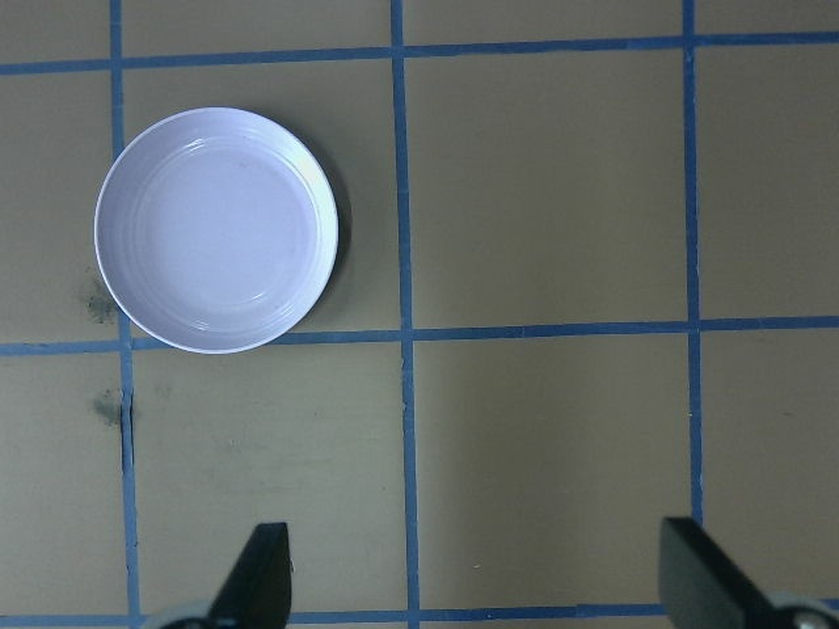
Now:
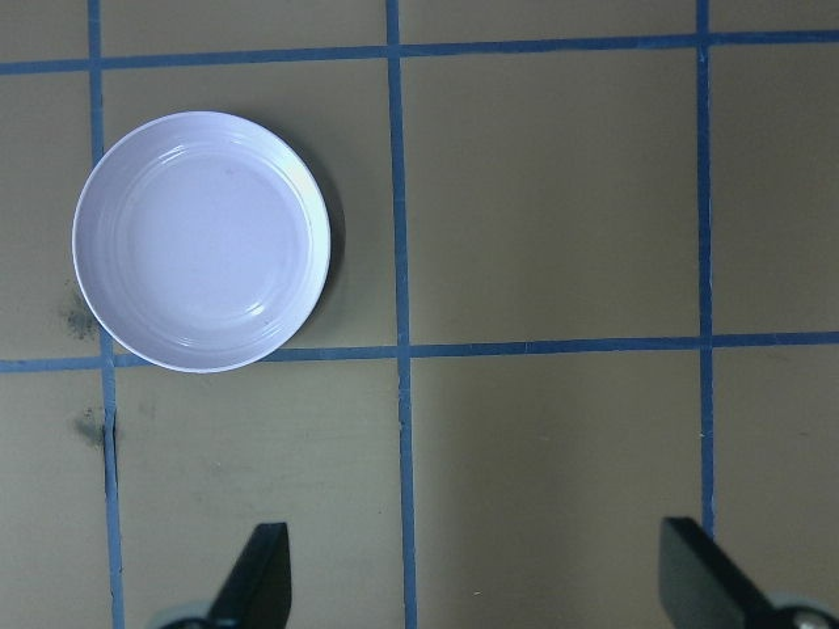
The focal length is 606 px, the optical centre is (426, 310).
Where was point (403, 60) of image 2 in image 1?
[406, 61]
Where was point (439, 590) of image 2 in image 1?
[440, 563]
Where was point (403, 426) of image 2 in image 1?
[406, 406]
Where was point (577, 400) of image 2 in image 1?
[571, 381]
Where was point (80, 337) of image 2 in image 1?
[100, 321]
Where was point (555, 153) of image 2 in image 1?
[550, 148]
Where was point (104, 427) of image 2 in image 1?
[121, 407]
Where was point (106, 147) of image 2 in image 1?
[127, 141]
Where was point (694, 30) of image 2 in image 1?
[680, 32]
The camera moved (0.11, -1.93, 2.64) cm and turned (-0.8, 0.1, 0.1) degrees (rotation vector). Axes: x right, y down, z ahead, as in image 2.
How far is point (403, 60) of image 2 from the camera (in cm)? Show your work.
Same point in image 1: (406, 61)
Lens distortion: small
Corrected for the turn = (406, 61) rotated by (0.8, -0.1, -0.1) degrees = (404, 51)
Shift in y = 51 - 60 = -9 px, too small to triangulate
Depth by eye ≈ 48.0 cm
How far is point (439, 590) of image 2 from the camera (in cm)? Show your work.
Same point in image 1: (440, 563)
Lens distortion: small
Corrected for the turn = (440, 563) rotated by (0.8, -0.1, -0.1) degrees = (439, 553)
Shift in y = 553 - 590 = -37 px
Pixels from centre = 553 - 310 = 243 px
Depth = (focal length * move down - pixels from centre * move ahead) / shift = (606 * (-1.93) - 243 * 2.64) / (-37) = (-1169.58 - 641.52) / (-37) = -1811.1 / (-37) = 48.9 cm
